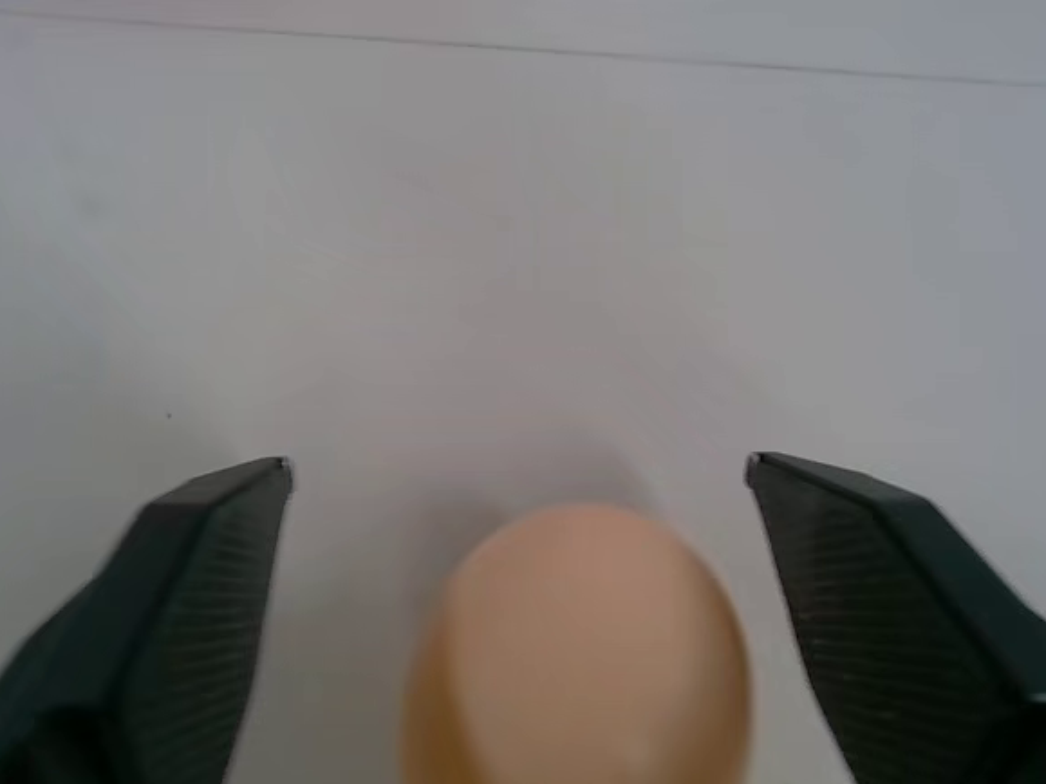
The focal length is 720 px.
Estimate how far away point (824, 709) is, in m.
0.078
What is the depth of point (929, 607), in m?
0.063
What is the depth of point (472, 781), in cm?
7.2
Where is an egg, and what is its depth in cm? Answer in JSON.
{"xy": [575, 732], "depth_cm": 7.4}
